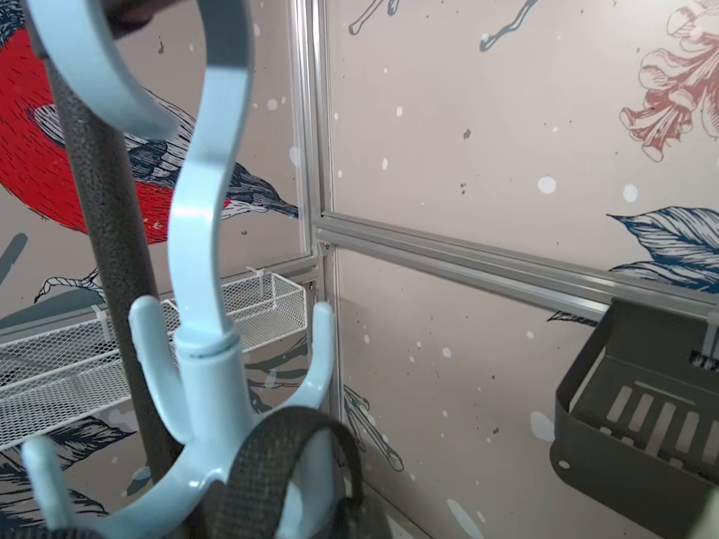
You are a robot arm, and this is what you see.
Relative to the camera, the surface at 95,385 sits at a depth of three hundred ninety-six millimetres.
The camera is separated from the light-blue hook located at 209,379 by ninety-four millimetres.
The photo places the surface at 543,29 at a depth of three hundred seventy-one millimetres.
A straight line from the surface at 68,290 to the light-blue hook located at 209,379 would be four hundred thirty-four millimetres long.
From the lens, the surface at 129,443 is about five hundred five millimetres away.
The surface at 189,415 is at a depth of one hundred seven millimetres.
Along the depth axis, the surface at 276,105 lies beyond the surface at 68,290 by one hundred twenty-one millimetres.
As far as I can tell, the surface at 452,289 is four hundred ninety-nine millimetres from the camera.
